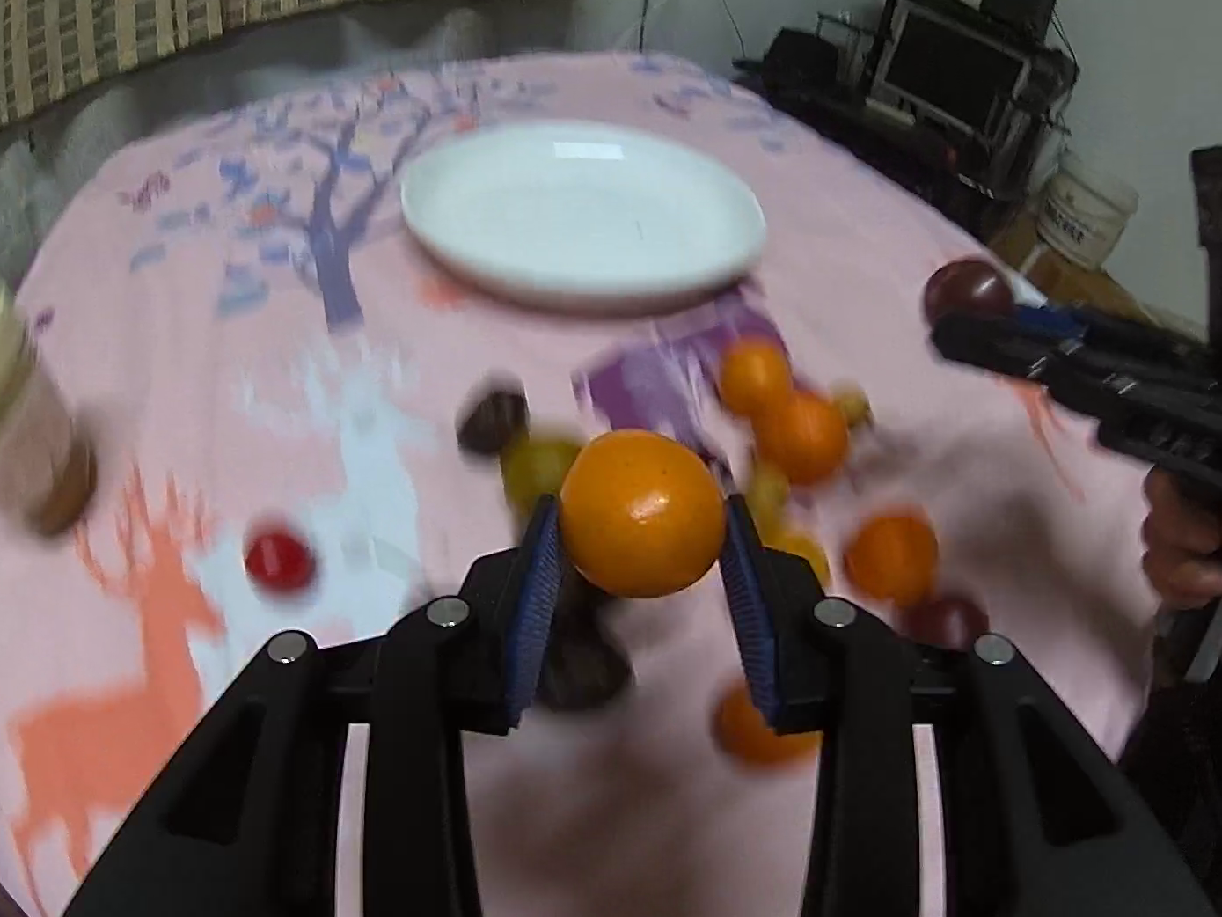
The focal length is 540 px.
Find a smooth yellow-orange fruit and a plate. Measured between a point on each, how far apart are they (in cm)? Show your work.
Smooth yellow-orange fruit: pixel (639, 503), depth ≈ 10.3 cm
Plate: pixel (551, 213), depth ≈ 38.2 cm
Gap in the image plane ≈ 15.9 cm
Depth gap = 38.2 − 10.3 = 27.9 cm
Total distance = √(gap in the image plane² + depth gap²) = √(15.9² + 27.9²) = 32.1 cm
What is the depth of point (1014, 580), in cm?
21.5
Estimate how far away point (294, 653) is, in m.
0.058
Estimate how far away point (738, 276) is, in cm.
36.6
